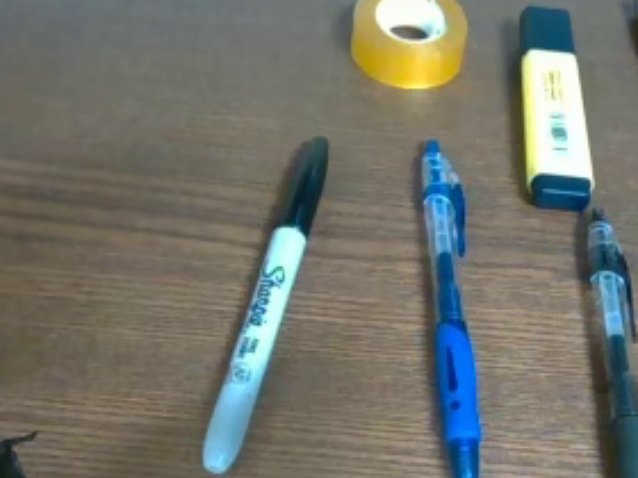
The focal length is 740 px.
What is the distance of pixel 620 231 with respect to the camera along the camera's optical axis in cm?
28.2

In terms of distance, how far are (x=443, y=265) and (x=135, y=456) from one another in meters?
0.118

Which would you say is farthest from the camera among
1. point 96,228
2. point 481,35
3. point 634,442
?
point 481,35

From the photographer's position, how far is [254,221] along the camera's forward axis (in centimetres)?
28.1

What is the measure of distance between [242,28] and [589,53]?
0.170 m

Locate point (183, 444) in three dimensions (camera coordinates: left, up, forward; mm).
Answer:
(39, -61, 227)

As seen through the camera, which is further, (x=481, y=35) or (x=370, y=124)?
(x=481, y=35)

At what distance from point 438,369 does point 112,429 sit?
10.2cm

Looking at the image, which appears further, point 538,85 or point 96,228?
point 538,85

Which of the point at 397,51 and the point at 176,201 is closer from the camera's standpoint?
the point at 176,201

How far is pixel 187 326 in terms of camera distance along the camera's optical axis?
25.2 cm

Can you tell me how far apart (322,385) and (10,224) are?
0.130 metres

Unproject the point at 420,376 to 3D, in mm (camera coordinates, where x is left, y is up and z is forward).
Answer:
(-34, -45, 242)

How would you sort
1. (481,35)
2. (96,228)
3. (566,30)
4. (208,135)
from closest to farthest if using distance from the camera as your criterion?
(96,228) → (208,135) → (566,30) → (481,35)

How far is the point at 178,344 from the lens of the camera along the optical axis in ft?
0.815

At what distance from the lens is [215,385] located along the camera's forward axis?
0.784 feet

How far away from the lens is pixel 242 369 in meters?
0.230

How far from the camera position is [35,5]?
363 mm

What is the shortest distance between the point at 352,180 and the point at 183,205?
0.066 meters

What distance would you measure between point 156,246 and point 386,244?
0.273 feet

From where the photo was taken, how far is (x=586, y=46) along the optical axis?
356mm

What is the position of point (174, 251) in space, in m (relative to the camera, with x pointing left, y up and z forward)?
(0.051, -0.004, 0.272)

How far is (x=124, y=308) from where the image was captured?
257 millimetres
